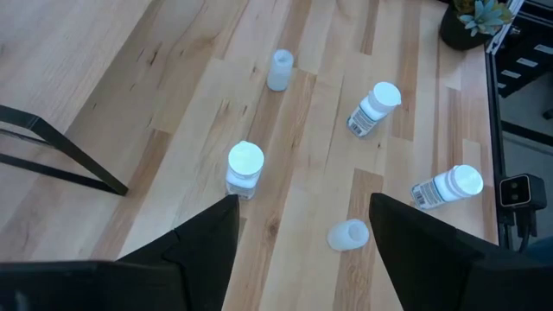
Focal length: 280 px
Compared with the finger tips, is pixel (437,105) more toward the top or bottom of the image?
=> top
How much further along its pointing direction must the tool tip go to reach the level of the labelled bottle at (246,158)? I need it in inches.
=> 7.5 inches
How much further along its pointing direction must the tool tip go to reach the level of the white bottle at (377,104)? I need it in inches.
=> 10.9 inches
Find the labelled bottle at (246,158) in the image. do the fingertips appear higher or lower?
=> lower
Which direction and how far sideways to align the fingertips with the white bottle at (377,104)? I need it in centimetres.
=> right by 11.9 centimetres
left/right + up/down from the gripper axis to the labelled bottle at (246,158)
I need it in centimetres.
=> left by 4.6 centimetres, then down by 4.8 centimetres
